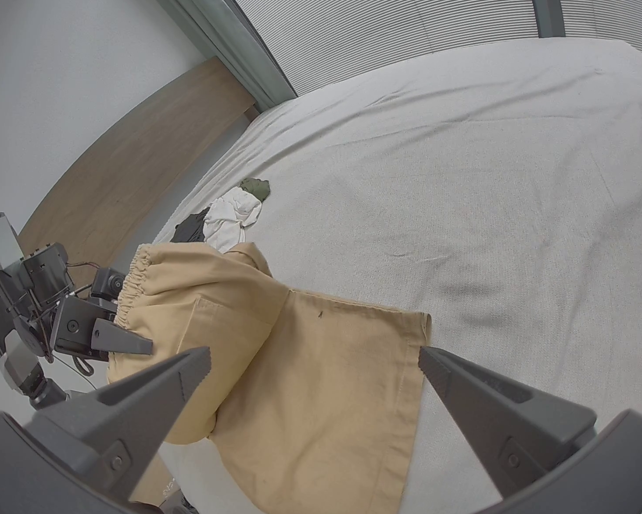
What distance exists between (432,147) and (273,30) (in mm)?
1208

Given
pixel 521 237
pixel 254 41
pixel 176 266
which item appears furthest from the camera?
pixel 254 41

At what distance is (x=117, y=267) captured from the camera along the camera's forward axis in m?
0.758

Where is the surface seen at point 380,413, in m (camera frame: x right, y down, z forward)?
(0.058, 0.153, 0.197)

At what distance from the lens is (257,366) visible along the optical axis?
263mm

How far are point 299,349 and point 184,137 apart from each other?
3.768ft

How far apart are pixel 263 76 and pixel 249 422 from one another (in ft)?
4.811

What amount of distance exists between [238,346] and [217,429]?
0.476 feet

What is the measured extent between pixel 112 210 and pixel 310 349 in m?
1.001

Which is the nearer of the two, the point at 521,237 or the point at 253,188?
the point at 521,237

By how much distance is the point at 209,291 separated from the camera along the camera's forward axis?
0.171m

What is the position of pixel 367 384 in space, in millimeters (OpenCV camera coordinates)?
(49, 131, 218)

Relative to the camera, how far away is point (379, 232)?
32.0cm

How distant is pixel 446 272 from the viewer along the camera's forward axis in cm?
23.9

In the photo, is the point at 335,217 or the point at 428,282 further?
the point at 335,217

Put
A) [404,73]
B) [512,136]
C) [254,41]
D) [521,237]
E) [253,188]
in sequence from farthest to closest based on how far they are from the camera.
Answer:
[254,41], [404,73], [253,188], [512,136], [521,237]

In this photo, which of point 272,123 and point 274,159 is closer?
point 274,159

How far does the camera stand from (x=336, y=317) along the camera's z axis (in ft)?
0.890

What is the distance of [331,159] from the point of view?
1.626ft

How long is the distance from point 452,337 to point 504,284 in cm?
7.7

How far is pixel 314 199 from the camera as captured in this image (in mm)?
445

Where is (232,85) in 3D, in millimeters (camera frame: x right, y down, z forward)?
(-523, -1004, 1067)

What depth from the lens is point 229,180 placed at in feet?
2.463
